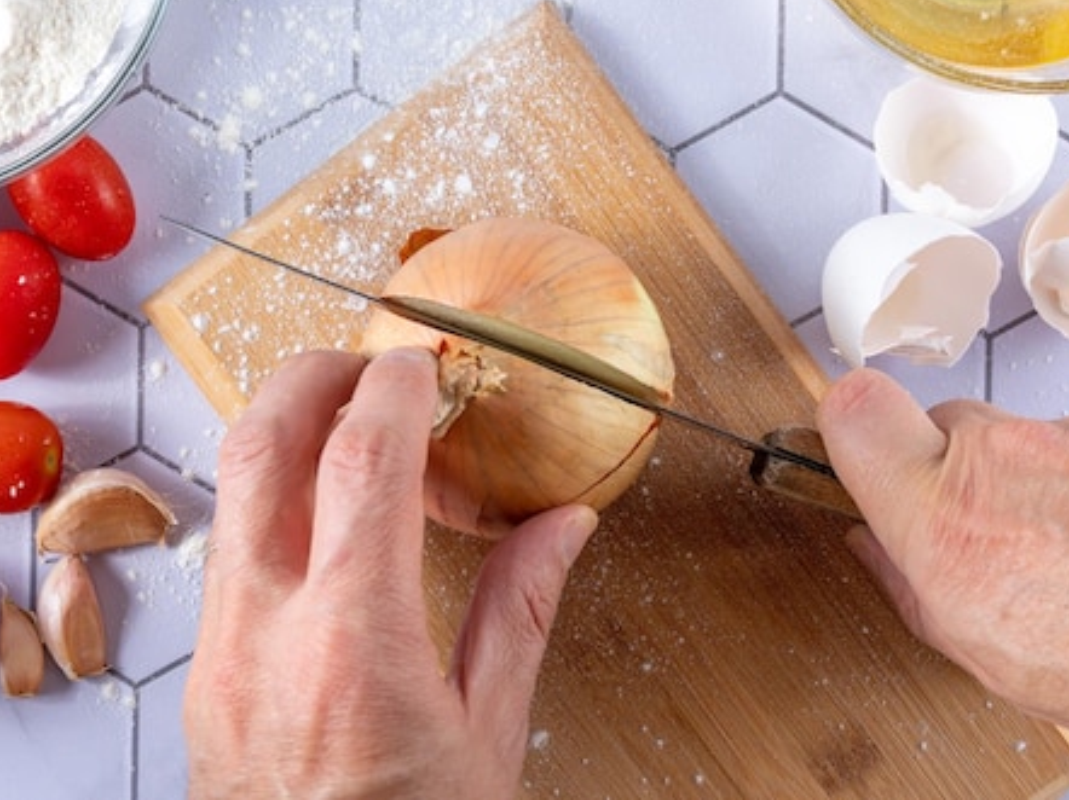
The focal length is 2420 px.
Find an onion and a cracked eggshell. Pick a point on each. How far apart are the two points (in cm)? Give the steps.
Onion: at (521, 400), depth ≈ 57.3 cm
Cracked eggshell: at (908, 288), depth ≈ 64.3 cm
Offset in the image plane ≈ 11.0 cm
Depth offset = 64.3 − 57.3 = 7.0 cm
Straight-line distance = √(offset in the image plane² + depth offset²) = √(11.0² + 7.0²) = 13.0 cm
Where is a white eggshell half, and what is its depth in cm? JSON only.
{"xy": [963, 148], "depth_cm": 66.5}
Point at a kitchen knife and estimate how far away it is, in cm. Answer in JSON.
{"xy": [770, 453], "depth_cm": 59.1}
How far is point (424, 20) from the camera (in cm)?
67.1
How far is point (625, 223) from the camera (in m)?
0.651
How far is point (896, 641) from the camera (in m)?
0.645
